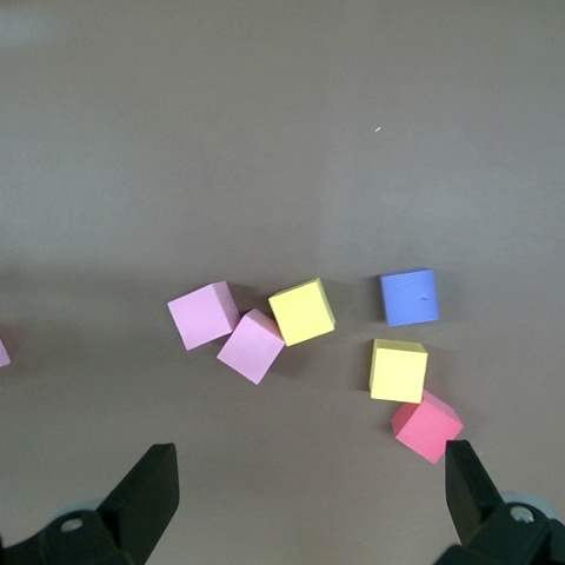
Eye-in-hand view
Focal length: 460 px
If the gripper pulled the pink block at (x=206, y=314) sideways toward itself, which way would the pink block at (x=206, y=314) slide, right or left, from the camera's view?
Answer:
right
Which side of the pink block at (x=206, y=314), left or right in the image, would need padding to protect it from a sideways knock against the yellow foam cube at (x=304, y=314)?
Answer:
right
